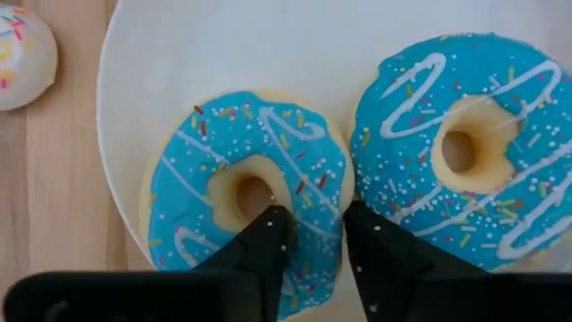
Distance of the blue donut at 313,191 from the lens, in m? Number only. 0.09
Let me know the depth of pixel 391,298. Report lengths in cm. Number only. 7
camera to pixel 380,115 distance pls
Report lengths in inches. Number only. 4
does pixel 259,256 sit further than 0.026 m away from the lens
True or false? True
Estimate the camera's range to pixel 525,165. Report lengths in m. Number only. 0.09
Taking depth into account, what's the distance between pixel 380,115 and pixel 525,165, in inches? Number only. 2
